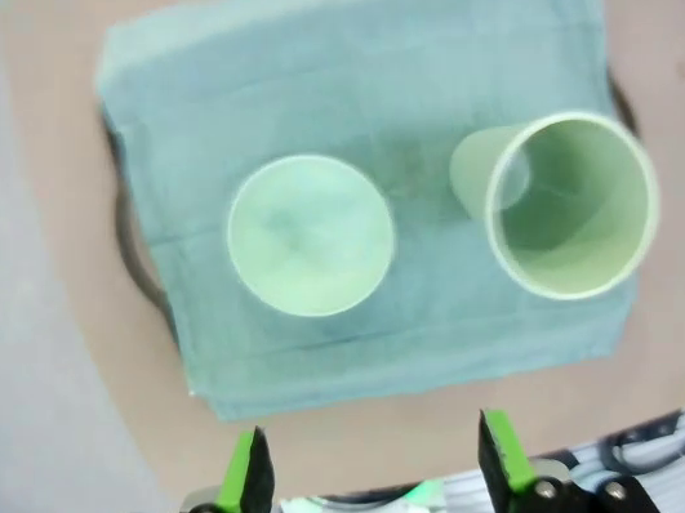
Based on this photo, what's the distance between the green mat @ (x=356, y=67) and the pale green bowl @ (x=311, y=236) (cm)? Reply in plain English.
The pale green bowl @ (x=311, y=236) lies at a distance from the green mat @ (x=356, y=67) of about 13.0 cm.
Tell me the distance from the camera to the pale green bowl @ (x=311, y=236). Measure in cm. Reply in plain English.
The depth of the pale green bowl @ (x=311, y=236) is 34.5 cm.
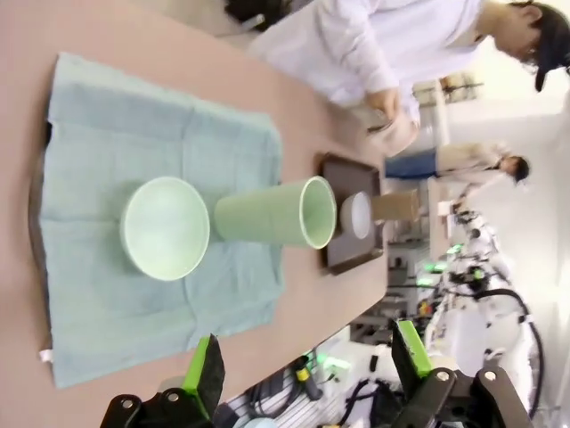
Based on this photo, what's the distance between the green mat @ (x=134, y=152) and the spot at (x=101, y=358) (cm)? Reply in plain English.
The spot at (x=101, y=358) lies at a distance from the green mat @ (x=134, y=152) of about 26.1 cm.
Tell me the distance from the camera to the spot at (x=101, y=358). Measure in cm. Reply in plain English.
The depth of the spot at (x=101, y=358) is 32.4 cm.
